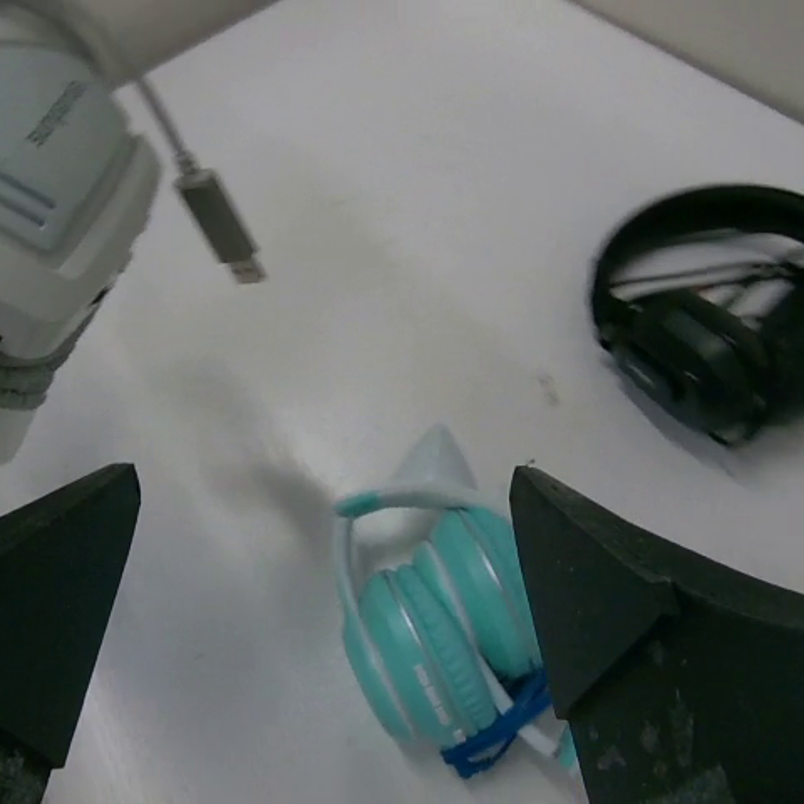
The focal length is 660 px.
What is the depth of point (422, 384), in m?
0.451
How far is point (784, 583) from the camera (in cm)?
35.3
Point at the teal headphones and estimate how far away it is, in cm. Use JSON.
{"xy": [438, 627], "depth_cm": 30.0}
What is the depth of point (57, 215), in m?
0.188
